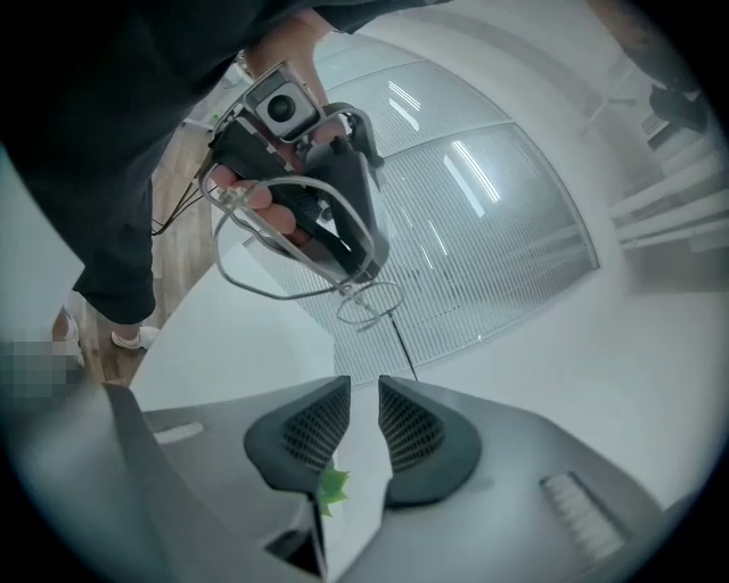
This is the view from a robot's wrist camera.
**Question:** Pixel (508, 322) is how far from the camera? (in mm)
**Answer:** 636 mm or so.

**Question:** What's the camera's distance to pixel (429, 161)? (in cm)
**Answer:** Roughly 71.2 cm from the viewpoint.

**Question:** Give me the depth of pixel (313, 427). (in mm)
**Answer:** Pixel (313, 427) sits about 67 mm away.

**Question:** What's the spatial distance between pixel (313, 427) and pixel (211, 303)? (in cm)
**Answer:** That's roughly 44.0 cm.

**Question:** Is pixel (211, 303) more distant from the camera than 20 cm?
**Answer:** yes

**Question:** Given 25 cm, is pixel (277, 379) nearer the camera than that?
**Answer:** no

